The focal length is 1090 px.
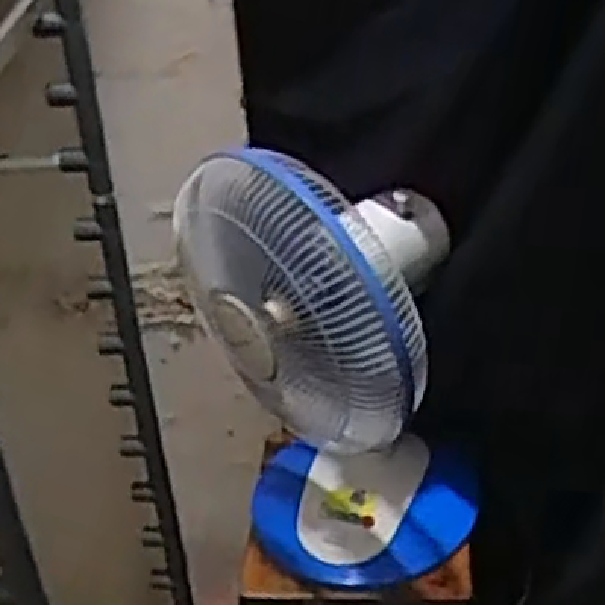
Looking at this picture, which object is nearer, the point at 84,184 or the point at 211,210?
the point at 211,210

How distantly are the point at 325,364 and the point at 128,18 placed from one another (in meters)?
0.467

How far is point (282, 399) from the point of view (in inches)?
44.88

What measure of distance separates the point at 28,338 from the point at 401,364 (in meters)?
0.631

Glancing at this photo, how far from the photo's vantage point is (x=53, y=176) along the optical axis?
122.7 cm

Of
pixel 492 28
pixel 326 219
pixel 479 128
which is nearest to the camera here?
pixel 326 219

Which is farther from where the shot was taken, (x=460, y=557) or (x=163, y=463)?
(x=163, y=463)

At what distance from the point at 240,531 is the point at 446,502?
0.406m

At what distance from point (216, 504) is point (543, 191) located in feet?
2.214

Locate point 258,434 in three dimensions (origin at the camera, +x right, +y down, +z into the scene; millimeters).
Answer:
(-63, 191, 1596)

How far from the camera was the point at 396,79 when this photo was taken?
1346 millimetres

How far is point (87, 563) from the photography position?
1696 mm

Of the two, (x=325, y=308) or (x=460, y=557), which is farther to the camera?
(x=460, y=557)

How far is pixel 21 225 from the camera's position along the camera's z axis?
1.271 metres

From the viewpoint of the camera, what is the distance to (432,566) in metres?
1.256

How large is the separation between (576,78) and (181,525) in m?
0.839

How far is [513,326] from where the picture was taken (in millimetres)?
1324

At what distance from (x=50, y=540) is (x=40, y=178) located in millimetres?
667

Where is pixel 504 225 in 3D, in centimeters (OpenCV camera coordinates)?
(22.2, -8.5, 118.7)

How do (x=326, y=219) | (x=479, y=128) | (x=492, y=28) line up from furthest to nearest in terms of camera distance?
(x=479, y=128)
(x=492, y=28)
(x=326, y=219)

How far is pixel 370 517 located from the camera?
1.287 m

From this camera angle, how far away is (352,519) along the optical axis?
1291 mm

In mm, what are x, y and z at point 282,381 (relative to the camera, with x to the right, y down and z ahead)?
(-20, 79, 1111)
